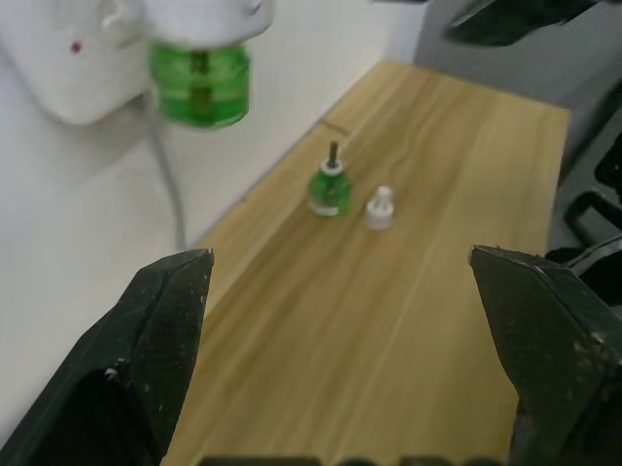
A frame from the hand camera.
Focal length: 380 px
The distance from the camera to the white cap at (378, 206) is 37cm.
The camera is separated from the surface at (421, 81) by 57cm.
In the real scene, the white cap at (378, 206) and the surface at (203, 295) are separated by 29cm, point to point.
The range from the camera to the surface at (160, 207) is 29cm.
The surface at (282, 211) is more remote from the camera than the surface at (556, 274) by 31cm.
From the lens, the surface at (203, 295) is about 9cm away.
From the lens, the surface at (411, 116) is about 51cm away.
